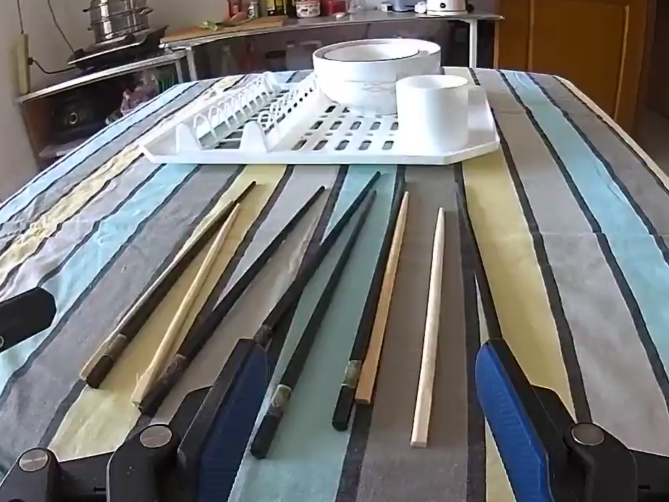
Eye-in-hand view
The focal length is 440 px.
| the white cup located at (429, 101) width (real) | 64 millimeters. |
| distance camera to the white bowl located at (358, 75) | 456 millimeters. |
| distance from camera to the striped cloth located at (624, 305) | 236 millimeters. |
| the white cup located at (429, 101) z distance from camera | 372 millimeters. |
